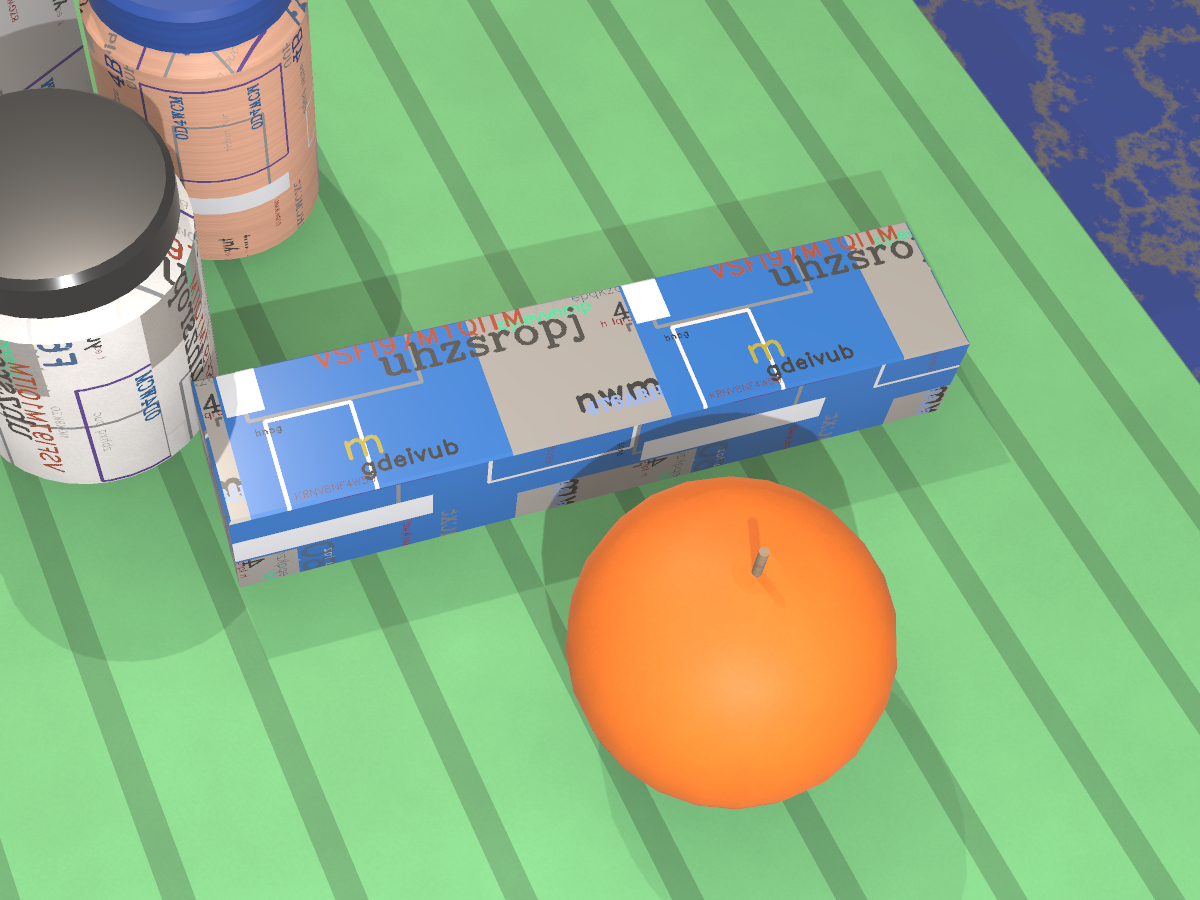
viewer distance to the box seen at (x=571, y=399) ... 19 in
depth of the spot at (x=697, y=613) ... 16 in
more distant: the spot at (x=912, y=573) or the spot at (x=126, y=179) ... the spot at (x=912, y=573)
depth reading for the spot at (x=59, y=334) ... 17 in
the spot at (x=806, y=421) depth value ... 20 in
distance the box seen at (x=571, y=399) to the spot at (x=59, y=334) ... 5 in
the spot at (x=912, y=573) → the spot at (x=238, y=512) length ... 7 in
